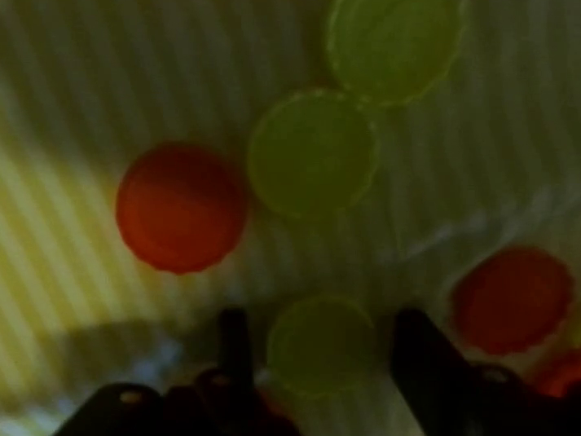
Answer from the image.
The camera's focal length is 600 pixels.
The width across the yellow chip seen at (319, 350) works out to 1.2 in.
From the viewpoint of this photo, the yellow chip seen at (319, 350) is 6.4 in away.
